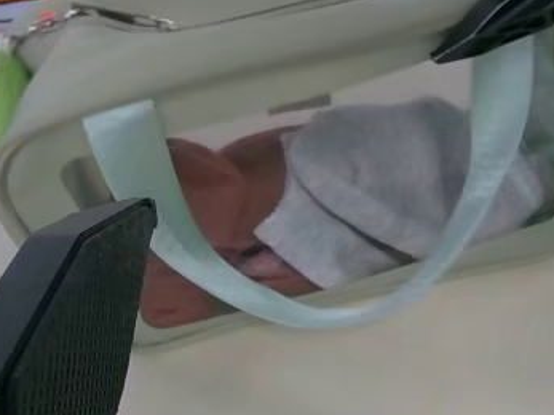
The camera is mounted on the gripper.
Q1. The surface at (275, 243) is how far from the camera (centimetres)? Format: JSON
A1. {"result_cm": 28.2}

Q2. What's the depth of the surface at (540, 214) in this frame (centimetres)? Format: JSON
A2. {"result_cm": 27.9}

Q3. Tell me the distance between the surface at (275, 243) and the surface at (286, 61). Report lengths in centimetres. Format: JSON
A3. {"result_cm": 10.4}

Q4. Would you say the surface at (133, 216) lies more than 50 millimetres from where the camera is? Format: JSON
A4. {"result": true}

